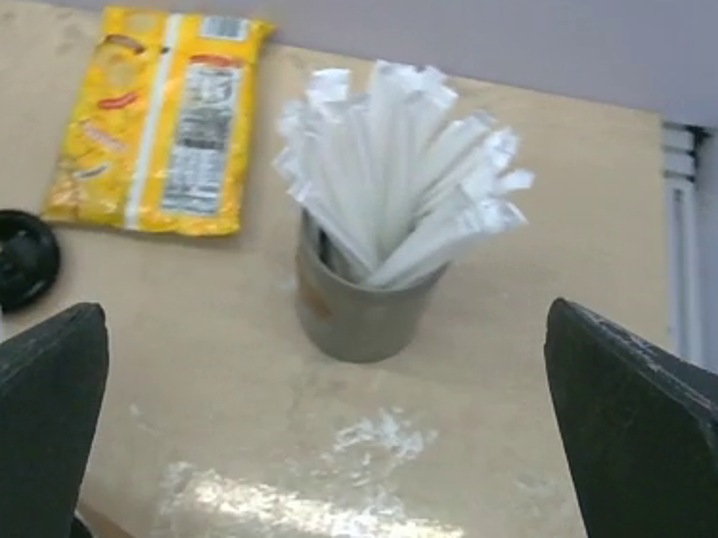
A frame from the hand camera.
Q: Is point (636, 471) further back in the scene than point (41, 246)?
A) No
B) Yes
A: A
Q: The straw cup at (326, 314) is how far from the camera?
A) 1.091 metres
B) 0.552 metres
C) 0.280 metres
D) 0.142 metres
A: B
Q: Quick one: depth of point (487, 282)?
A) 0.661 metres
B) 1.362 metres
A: A
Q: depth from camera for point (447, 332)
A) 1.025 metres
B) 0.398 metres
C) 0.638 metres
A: C
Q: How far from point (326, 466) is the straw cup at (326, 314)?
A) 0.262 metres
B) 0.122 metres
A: B
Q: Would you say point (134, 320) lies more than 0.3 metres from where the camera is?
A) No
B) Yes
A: B
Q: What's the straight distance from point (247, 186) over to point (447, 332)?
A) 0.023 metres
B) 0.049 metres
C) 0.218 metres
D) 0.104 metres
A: C
